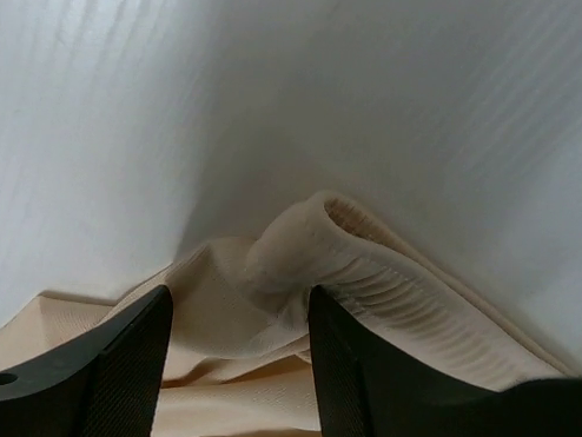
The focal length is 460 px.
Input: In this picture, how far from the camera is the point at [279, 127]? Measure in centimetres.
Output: 11.4 centimetres
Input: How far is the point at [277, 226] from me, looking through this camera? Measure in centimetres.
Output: 12.8 centimetres
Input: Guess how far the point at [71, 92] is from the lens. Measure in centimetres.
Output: 10.9 centimetres
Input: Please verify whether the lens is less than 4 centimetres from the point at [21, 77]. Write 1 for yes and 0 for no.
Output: 0
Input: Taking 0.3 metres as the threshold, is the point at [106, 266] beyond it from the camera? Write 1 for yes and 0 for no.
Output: 0
